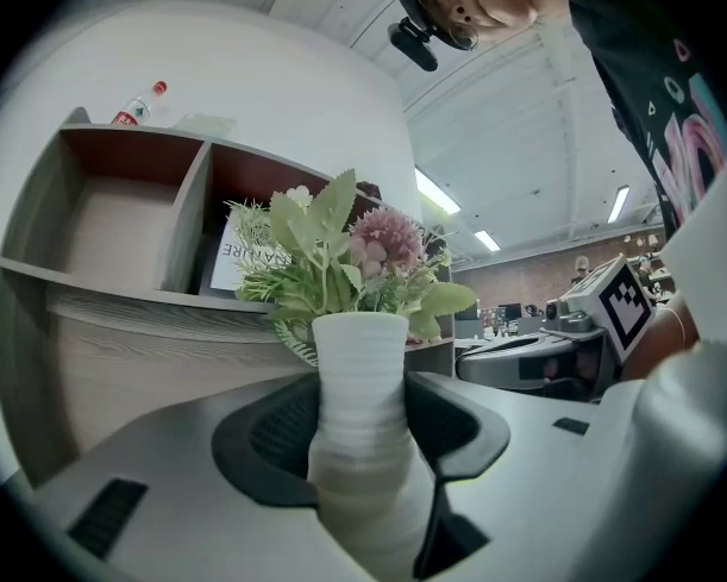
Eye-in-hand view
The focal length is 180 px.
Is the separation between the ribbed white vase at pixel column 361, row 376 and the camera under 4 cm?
no

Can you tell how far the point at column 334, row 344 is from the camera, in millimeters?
The depth of the point at column 334, row 344 is 82 mm.

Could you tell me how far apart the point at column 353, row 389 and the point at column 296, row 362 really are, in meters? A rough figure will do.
The actual distance between the point at column 353, row 389 and the point at column 296, row 362 is close to 0.29 m.

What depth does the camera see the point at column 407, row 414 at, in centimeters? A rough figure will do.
The distance from the camera to the point at column 407, row 414 is 8 cm.

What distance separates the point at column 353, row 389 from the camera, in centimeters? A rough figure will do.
From where the picture was taken, the point at column 353, row 389 is about 8 cm away.

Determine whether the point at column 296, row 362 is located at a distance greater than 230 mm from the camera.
yes

